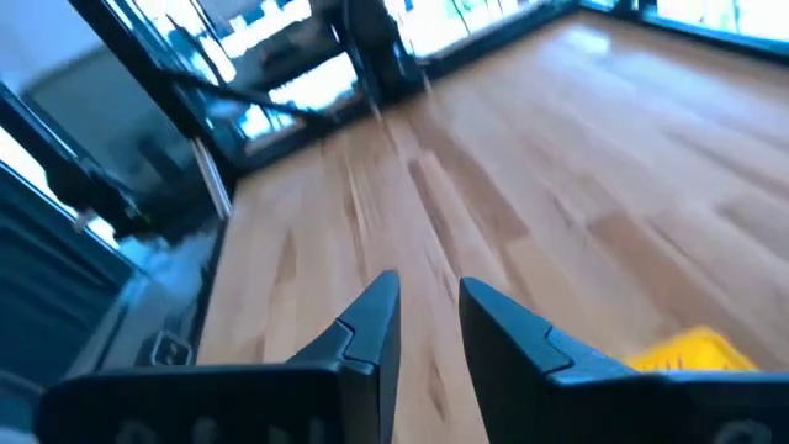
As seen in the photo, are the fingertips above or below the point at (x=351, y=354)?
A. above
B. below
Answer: A.
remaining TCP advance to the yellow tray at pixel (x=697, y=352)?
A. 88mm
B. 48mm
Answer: A.
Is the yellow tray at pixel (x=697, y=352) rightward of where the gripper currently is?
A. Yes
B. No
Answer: A.
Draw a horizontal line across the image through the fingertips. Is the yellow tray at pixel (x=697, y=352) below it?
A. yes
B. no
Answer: A.
